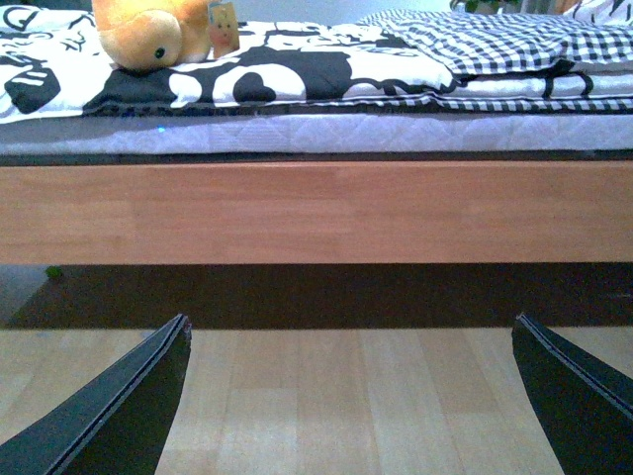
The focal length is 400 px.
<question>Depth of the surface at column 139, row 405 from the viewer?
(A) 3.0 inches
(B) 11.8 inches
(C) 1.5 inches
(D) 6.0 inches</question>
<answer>A</answer>
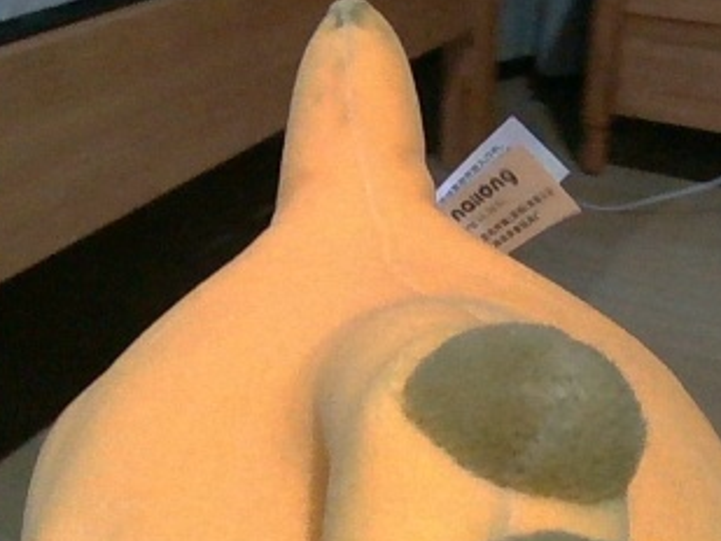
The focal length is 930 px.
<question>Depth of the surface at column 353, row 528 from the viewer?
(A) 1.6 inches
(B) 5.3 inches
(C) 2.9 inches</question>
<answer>C</answer>
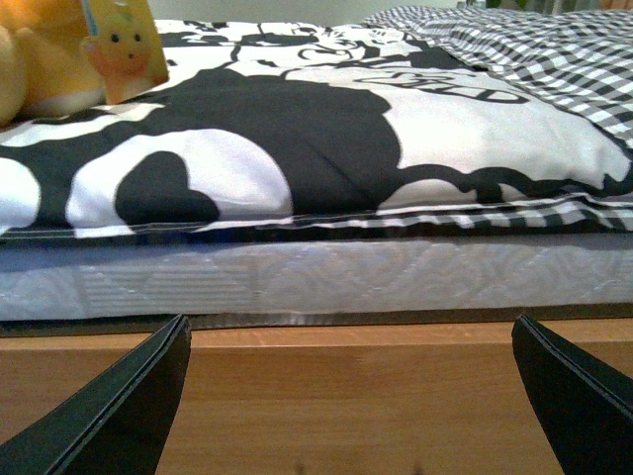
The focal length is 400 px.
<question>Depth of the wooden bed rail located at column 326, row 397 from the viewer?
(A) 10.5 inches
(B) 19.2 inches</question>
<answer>A</answer>
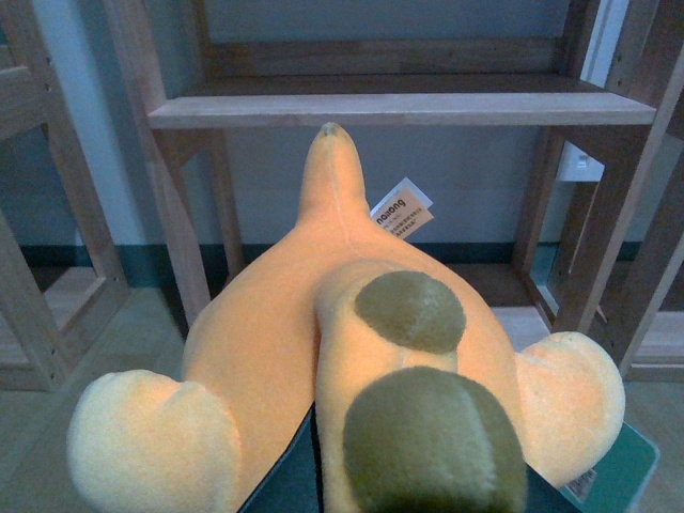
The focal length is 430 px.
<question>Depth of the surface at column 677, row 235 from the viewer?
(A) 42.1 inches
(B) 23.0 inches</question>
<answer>B</answer>
